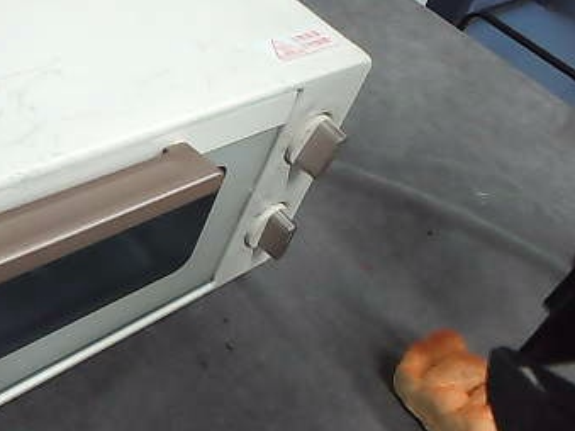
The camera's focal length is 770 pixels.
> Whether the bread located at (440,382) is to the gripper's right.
Yes.
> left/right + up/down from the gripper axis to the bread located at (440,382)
Go 15.0cm to the right and 22.5cm down.
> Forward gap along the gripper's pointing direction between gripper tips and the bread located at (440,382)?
Something like 32.6cm.
